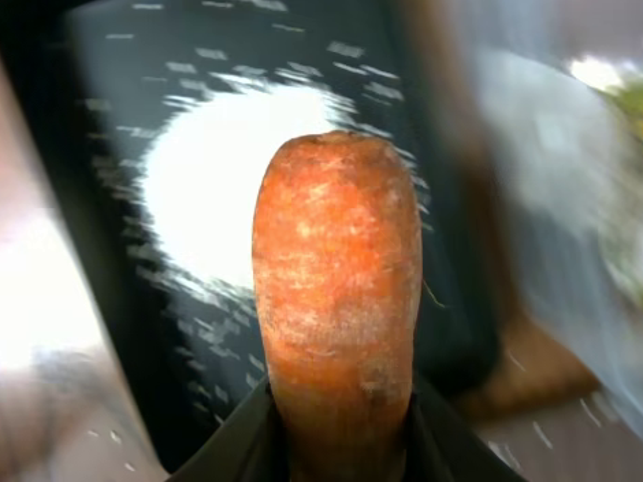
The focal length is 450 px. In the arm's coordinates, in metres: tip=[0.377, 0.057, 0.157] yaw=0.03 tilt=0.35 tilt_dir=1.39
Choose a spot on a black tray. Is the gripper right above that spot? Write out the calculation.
Black tray: at (86, 43)
Going straight down, the gripper lands at: (334, 393)
Gap right in the picture ≈ -0.123 m
Gap up in the picture ≈ 0.121 m
Picture right, in the arm's axes = (cos(yaw), sin(yaw)) = (cos(0.03), sin(0.03)) = (1.000, 0.030)
Picture up, in the arm's axes = (-sin(yaw), cos(yaw)) = (-0.030, 1.000)
Move = gap right × picture right + gap up × picture up = -0.123 × (1.000, 0.030) + 0.121 × (-0.030, 1.000) = (-0.127, 0.117) m
Target = tip + move = (0.377, 0.057) + (-0.127, 0.117) = (0.250, 0.174) m
Length of the move = √((-0.127)² + 0.117²) = 0.173 m
Lined up (within 0.02 m)? 0.173 ≥ 0.02, so no
